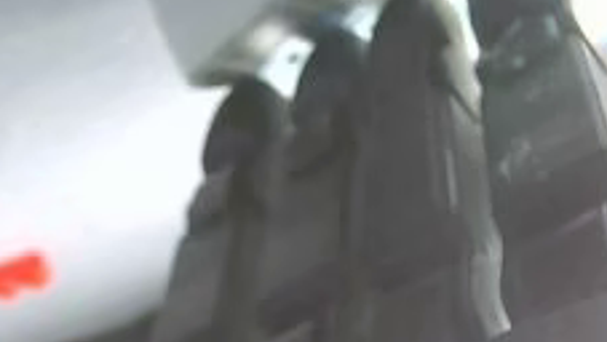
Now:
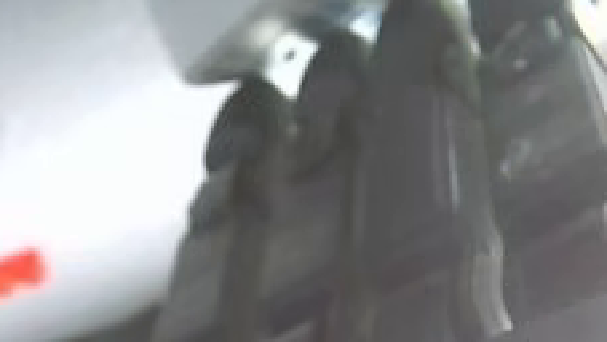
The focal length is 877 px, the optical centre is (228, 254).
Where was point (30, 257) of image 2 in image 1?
[34, 260]
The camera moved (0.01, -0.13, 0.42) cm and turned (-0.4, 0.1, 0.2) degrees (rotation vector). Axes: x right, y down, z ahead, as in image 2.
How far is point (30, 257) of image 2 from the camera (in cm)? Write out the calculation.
In image 1: (34, 260)
Lens distortion: small
With the camera's turn undone = (34, 260) rotated by (0.4, -0.1, -0.2) degrees = (32, 255)
Disparity in x = 32 - 30 = 2 px, too small to triangulate
Depth ≈ 46.4 cm
